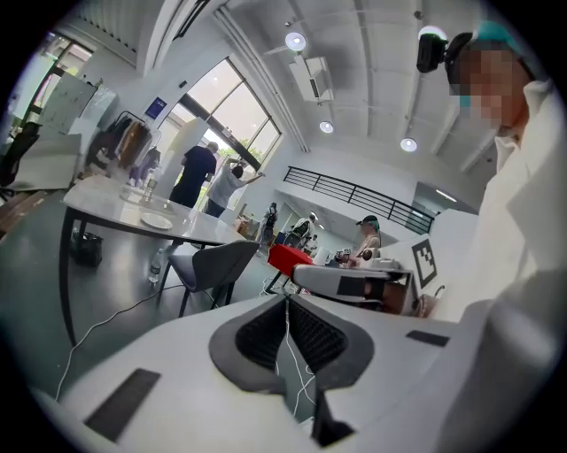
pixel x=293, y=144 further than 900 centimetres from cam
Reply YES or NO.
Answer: NO.
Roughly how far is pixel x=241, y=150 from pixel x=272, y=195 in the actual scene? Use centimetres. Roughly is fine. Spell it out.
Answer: Two hundred twenty-seven centimetres.
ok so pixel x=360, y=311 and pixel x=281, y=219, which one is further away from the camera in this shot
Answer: Pixel x=281, y=219.
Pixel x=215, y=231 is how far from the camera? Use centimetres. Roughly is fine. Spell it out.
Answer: Eighty-nine centimetres.
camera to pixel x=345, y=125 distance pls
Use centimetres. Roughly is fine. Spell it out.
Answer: Four hundred thirty-three centimetres.
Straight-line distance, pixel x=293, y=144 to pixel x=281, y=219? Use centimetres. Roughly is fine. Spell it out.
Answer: Three hundred sixty-nine centimetres.
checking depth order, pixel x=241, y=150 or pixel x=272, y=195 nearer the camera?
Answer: Pixel x=241, y=150.
